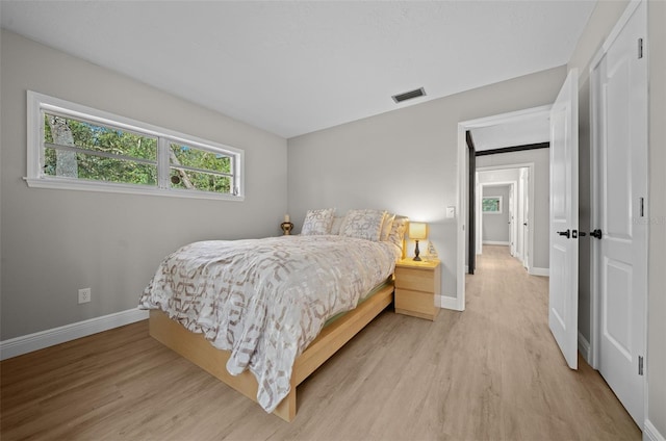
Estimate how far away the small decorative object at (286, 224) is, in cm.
409.4
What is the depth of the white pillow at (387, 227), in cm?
299.0
